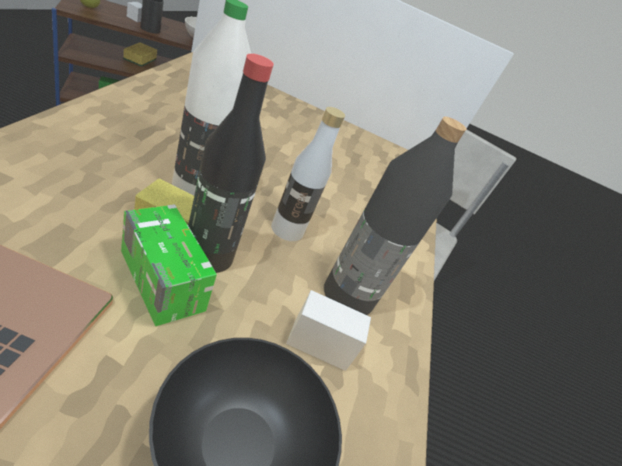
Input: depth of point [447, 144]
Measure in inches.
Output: 18.7 inches
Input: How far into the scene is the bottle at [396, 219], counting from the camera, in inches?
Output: 20.3 inches
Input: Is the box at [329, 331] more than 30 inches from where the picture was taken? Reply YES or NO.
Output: NO
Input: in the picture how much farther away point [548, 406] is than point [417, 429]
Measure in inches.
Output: 51.2 inches
